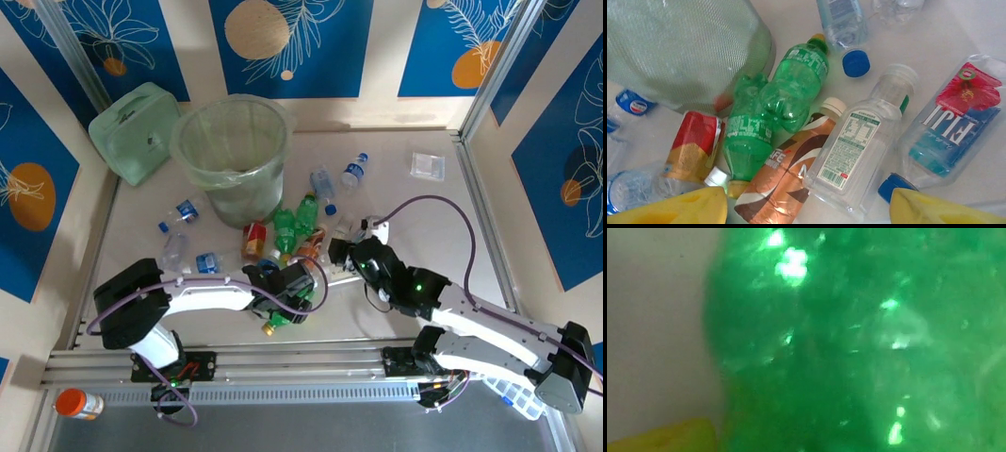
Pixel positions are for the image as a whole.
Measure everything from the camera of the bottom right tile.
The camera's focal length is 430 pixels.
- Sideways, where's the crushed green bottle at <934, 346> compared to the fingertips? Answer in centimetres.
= 1.1 right
